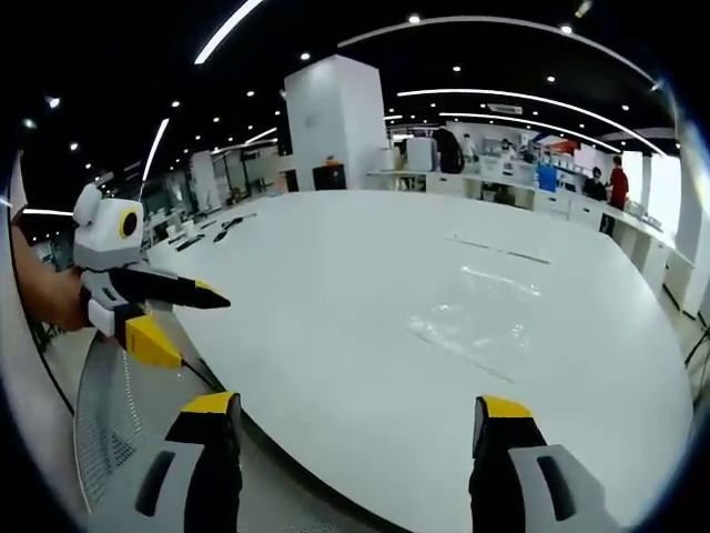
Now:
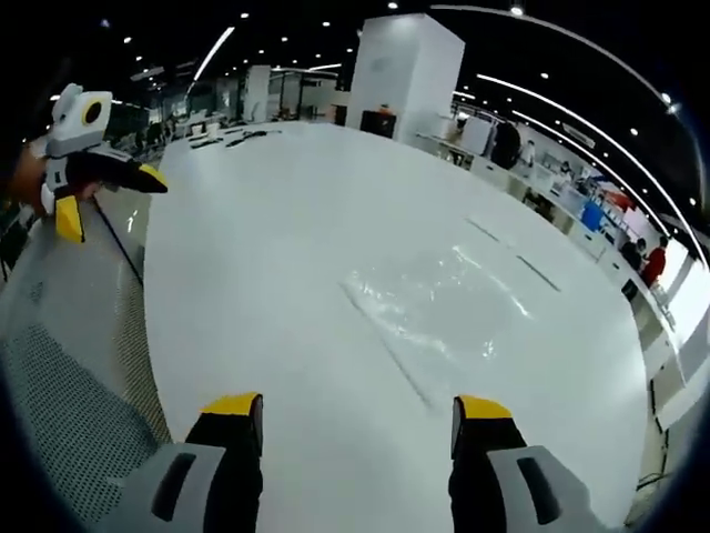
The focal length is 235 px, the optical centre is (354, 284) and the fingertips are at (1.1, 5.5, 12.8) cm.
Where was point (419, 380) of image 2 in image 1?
[500, 371]
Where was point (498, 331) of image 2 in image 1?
[523, 314]
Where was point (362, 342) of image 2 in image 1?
[446, 362]
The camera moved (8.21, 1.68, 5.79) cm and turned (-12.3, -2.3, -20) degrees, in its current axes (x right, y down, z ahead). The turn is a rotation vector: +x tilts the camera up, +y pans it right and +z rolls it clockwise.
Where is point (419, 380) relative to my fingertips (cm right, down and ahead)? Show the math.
In image 1: (500, 371)
Lens distortion: too large to triangulate
Estimated depth ≈ 19.0 cm
Right of the camera ≈ 5.7 cm
Down from the camera ≈ 8.4 cm
From the fingertips = (right, down, depth) − fingertips = (5.7, 8.4, 19.0) − (1.1, 5.5, 12.8) = (4.6, 2.9, 6.2) cm
Between the fingers? no
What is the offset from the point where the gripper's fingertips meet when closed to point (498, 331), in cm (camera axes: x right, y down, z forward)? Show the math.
In image 1: (523, 314)
Lens distortion: too large to triangulate
Estimated depth ≈ 24.3 cm
Right of the camera ≈ 17.4 cm
Down from the camera ≈ 5.6 cm
From the fingertips = (right, down, depth) − fingertips = (17.4, 5.6, 24.3) − (1.1, 5.5, 12.8) = (16.3, 0.1, 11.5) cm
Between the fingers? no
